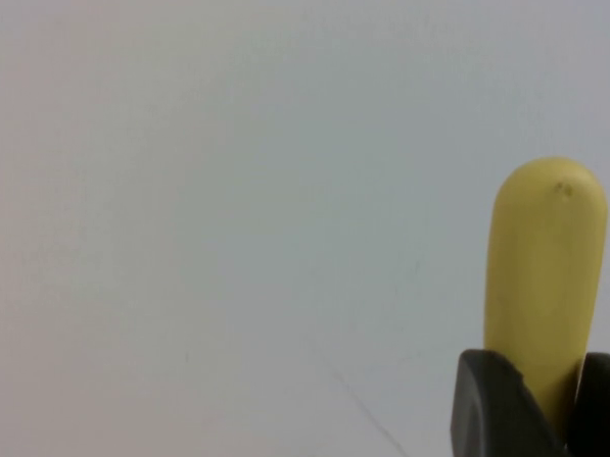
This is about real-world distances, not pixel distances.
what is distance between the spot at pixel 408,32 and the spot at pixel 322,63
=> 4.6 cm
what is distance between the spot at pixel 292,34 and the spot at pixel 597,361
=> 21.4 cm
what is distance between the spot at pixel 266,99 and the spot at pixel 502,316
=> 18.2 cm
